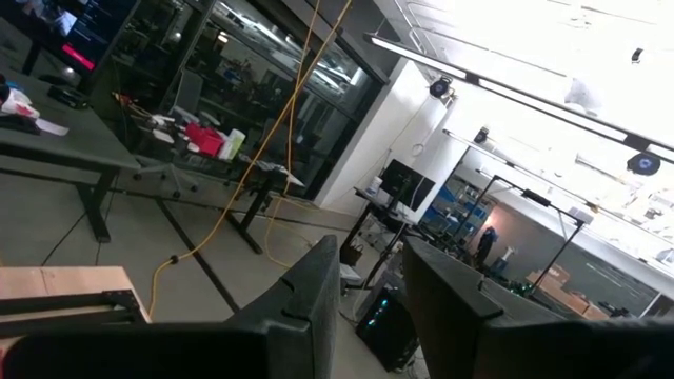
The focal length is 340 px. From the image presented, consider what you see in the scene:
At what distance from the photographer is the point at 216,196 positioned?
3869 millimetres

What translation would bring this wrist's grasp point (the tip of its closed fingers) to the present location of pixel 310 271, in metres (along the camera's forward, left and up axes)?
(-0.031, 0.018, 0.000)

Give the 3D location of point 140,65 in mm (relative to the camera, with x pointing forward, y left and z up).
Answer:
(3269, 1966, 1200)

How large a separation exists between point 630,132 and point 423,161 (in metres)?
3.30

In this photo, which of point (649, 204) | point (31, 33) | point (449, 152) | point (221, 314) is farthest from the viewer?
point (449, 152)

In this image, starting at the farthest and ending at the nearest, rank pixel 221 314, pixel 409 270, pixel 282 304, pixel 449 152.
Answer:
pixel 449 152 → pixel 221 314 → pixel 409 270 → pixel 282 304

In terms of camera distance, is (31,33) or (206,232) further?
(206,232)

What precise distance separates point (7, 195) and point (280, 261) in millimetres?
2035

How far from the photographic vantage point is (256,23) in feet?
12.11

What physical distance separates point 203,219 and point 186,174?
0.74 metres

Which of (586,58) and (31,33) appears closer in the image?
(31,33)

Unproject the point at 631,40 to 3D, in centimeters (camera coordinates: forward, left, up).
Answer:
(255.8, -218.3, 113.1)

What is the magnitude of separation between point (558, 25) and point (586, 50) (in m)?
0.33

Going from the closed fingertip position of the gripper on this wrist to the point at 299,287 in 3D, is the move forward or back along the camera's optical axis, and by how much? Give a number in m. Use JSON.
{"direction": "back", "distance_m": 0.039}

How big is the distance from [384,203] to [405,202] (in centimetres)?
21.0

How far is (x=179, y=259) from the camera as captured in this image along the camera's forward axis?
8.063 feet

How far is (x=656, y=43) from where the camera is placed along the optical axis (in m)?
2.45

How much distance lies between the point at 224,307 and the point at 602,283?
14.612ft

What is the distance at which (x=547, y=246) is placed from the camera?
4.24 metres

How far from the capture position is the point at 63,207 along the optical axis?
220.5 centimetres

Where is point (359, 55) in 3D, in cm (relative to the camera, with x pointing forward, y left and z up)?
(466.2, -22.3, 184.3)

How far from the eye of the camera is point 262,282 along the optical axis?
2822 mm

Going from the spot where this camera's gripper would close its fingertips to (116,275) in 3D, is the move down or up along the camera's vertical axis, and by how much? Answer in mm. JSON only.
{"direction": "down", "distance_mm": 188}

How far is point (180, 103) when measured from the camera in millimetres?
3208

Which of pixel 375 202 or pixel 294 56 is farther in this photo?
pixel 294 56

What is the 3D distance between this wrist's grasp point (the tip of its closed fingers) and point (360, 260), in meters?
4.14

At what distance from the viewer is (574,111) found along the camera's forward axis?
2.44 m
